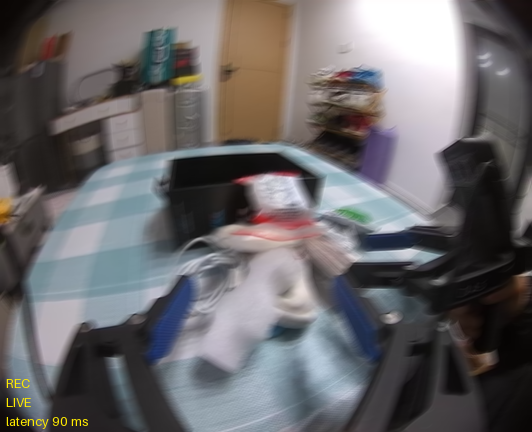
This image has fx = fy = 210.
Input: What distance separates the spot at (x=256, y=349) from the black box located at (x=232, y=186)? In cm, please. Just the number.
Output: 14.8
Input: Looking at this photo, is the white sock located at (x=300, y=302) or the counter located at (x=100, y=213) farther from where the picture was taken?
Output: counter
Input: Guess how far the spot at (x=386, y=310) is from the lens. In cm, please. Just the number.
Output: 16.0
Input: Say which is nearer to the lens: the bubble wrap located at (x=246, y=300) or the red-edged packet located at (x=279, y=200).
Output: bubble wrap
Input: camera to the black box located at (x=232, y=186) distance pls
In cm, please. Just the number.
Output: 19.7
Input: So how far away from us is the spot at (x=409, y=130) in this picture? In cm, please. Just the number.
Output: 114.3
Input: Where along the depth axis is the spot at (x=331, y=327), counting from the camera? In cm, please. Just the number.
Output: 14.8
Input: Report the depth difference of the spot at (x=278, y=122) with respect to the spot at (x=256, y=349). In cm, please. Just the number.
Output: 242.7
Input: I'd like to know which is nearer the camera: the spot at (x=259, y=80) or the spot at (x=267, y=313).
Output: spot at (x=267, y=313)
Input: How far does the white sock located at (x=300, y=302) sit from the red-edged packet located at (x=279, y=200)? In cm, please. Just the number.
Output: 8.7
